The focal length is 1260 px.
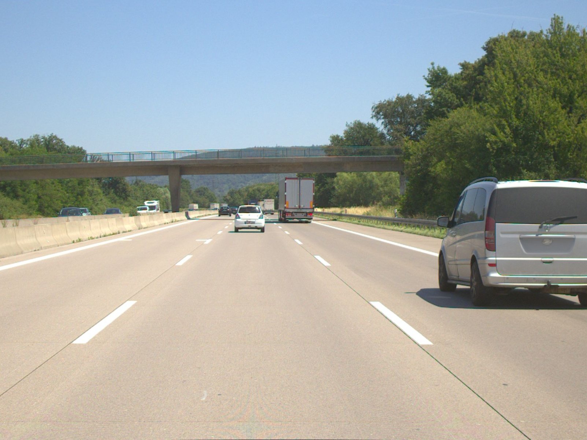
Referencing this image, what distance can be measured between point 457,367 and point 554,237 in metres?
5.68

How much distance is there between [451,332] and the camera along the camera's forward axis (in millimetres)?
15083

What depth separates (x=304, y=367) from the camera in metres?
11.6

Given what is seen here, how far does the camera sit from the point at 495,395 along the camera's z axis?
10.1m

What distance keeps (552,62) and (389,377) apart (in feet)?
220

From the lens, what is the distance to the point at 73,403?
957 cm

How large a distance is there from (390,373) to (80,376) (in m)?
2.77

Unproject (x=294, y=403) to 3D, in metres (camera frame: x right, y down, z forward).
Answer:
(0.01, 1.41, 9.71)

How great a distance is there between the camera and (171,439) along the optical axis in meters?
8.13

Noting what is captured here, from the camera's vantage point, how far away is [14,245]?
3613 cm

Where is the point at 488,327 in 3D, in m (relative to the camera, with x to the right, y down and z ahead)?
(2.55, 1.40, 16.43)

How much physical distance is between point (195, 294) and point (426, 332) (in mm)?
6446

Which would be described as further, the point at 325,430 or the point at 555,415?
the point at 555,415

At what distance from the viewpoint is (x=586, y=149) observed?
240 feet

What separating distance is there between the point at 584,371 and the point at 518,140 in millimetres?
64046

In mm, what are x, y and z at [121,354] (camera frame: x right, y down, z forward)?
(-1729, 1339, 12622)

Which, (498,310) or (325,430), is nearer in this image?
(325,430)

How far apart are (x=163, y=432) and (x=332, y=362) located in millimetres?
3922

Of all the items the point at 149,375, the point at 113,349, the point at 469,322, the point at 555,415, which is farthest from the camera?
the point at 469,322

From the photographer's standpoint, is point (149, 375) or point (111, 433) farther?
point (149, 375)

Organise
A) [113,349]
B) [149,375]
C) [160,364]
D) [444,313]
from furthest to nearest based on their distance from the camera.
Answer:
[444,313]
[113,349]
[160,364]
[149,375]

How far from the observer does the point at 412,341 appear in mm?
14087

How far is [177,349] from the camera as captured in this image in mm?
12947
